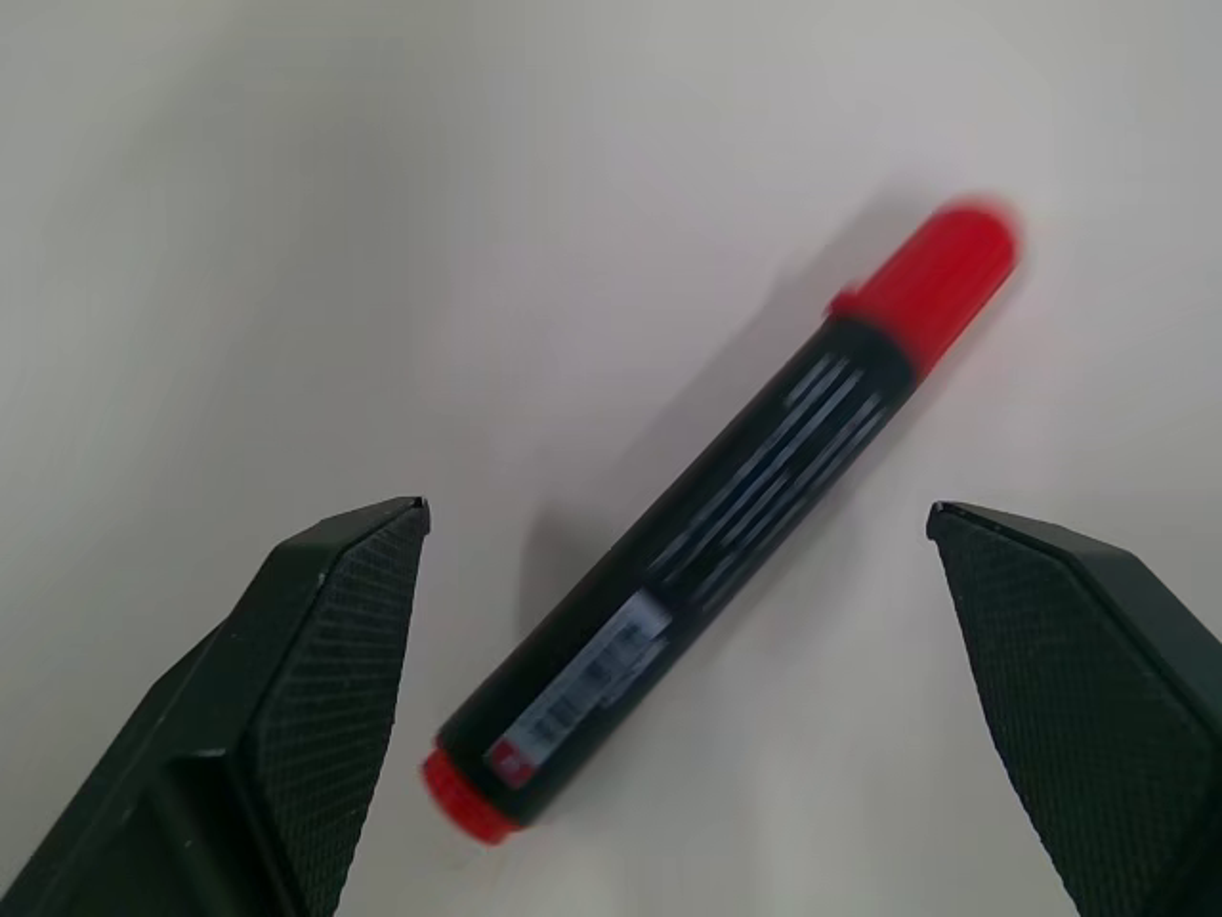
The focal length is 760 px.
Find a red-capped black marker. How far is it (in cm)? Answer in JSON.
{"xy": [718, 507], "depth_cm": 11.5}
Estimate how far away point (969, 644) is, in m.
0.093
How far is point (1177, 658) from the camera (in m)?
0.061
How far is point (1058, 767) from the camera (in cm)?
7.3
